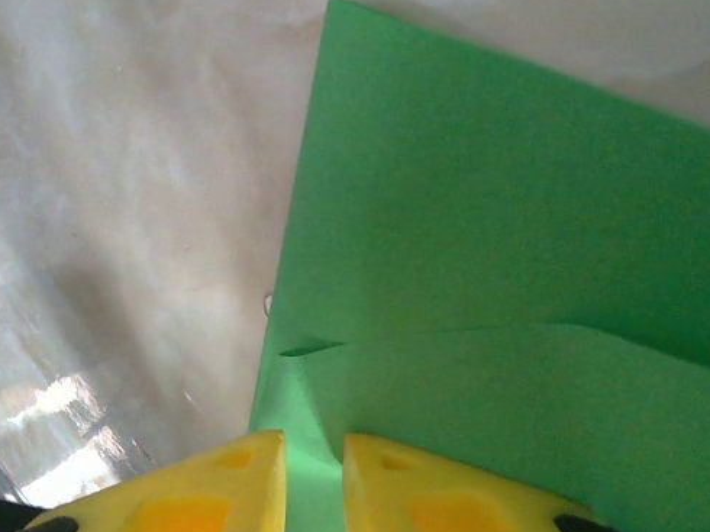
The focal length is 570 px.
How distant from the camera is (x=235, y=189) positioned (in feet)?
0.30

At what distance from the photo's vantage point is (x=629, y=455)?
6.3 centimetres

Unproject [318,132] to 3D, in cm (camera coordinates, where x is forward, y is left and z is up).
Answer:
(7.5, 0.5, 1.8)

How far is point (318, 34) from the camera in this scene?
7.0cm

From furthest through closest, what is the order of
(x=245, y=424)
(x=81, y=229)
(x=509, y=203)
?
1. (x=81, y=229)
2. (x=245, y=424)
3. (x=509, y=203)

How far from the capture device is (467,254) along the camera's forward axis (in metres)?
0.07

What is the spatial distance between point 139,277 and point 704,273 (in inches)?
4.14

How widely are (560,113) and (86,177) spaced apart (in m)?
0.10

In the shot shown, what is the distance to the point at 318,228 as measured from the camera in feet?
0.27

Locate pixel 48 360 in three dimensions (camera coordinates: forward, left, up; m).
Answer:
(0.183, 0.101, -0.031)

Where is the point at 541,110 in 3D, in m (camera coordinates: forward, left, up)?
(0.056, -0.018, 0.015)

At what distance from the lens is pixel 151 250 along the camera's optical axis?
0.12 m

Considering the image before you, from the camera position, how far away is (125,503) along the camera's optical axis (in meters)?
0.07

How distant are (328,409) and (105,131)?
0.233 feet

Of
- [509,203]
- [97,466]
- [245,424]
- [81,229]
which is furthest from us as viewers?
[97,466]

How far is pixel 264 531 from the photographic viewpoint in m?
0.06

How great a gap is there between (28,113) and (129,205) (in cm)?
4.4

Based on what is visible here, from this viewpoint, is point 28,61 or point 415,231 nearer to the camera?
point 415,231

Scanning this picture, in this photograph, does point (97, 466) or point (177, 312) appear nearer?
point (177, 312)

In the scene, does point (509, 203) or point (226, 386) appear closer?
point (509, 203)

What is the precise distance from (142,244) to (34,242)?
6.3 centimetres

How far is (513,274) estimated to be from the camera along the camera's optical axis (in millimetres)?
64

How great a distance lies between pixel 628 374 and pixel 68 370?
164mm
